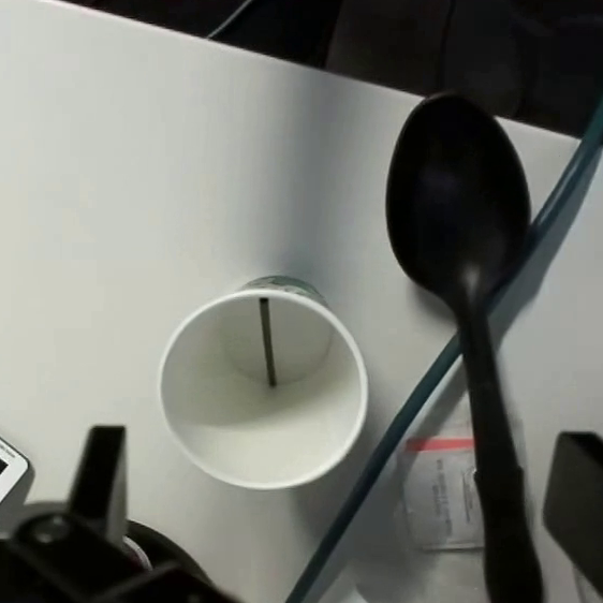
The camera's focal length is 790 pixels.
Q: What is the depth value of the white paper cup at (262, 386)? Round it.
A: about 43 cm
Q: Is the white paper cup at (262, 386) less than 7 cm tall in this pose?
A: no
